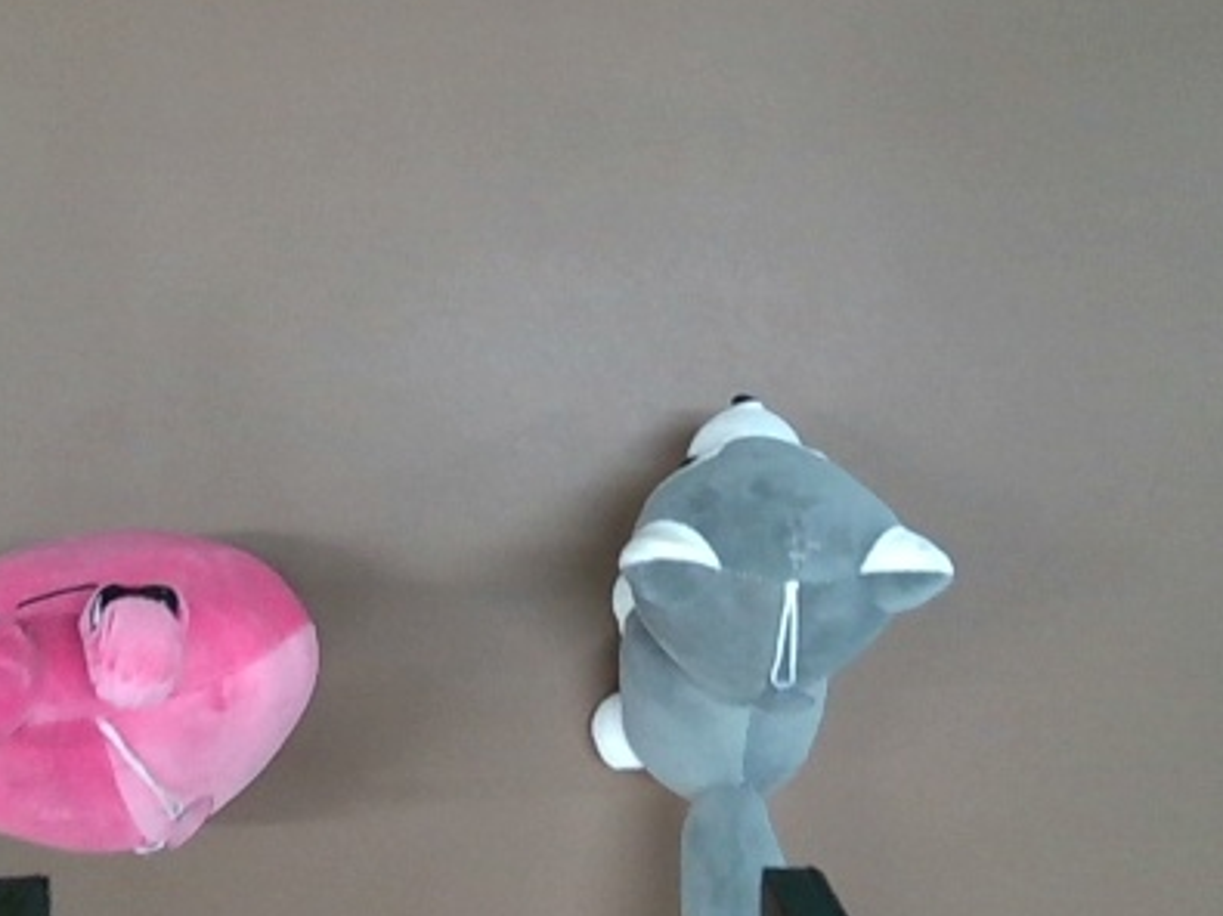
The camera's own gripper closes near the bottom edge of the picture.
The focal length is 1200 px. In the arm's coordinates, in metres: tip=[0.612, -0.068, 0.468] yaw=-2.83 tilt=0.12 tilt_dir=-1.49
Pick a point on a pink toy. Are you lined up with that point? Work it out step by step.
Pink toy: pixel (97, 685)
Going straight down, the gripper lands at: (435, 572)
Gap right in the picture: about -0.128 m
Gap up in the picture: about -0.024 m
Picture right, in the arm's axes = (cos(yaw), sin(yaw)) = (cos(-2.83), sin(-2.83)) = (-0.952, -0.307)
Picture up, in the arm's axes = (-sin(yaw), cos(yaw)) = (0.307, -0.952)
Move = gap right * picture right + gap up * picture up = -0.128 * (-0.952, -0.307) + (-0.024) * (0.307, -0.952) = (0.114, 0.062) m
New position = tip + move = (0.612, -0.068) + (0.114, 0.062) = (0.726, -0.006) m
Length of the move = sqrt(0.114^2 + 0.062^2) = 0.130 m
Lined up (within 0.02 m)? 0.130 >= 0.02, so no
